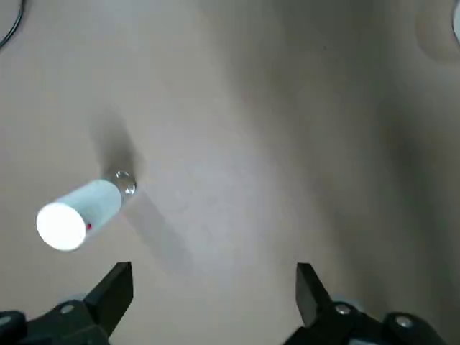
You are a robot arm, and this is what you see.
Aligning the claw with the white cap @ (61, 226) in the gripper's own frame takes 20.0cm to the left and 3.2cm down.
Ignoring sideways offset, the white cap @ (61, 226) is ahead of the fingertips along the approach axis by 17.2cm.
